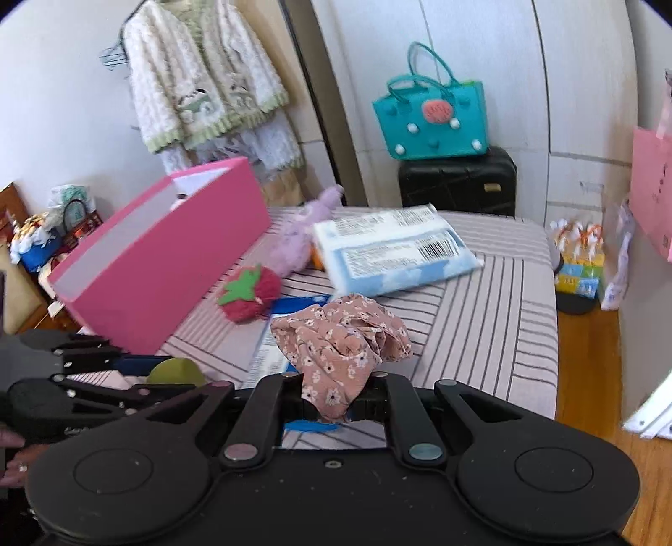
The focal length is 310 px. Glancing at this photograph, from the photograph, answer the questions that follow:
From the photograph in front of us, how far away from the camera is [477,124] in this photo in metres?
0.679

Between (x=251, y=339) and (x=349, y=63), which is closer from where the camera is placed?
(x=251, y=339)

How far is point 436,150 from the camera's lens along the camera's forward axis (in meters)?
0.783

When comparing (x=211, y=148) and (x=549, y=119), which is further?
(x=211, y=148)

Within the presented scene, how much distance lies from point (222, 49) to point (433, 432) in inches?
49.74

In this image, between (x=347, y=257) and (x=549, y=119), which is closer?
(x=347, y=257)

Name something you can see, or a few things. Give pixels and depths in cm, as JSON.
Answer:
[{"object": "black suitcase", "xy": [457, 180], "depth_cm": 76.9}, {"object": "pink floral scrunchie", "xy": [342, 336], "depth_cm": 11.5}]

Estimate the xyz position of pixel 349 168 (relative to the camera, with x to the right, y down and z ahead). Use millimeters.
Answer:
(75, -554, 1314)

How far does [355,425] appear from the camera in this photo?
19.3 cm

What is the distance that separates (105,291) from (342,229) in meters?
0.239

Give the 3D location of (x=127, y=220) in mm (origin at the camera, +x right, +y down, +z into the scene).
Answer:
(-329, -117, 417)

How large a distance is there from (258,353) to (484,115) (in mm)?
834

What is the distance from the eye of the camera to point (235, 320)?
0.286 m

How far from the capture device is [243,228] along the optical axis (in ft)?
1.295

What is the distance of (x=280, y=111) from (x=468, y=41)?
0.781 meters

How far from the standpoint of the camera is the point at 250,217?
402mm

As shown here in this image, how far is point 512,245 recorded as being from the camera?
0.930ft

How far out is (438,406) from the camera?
0.270 ft
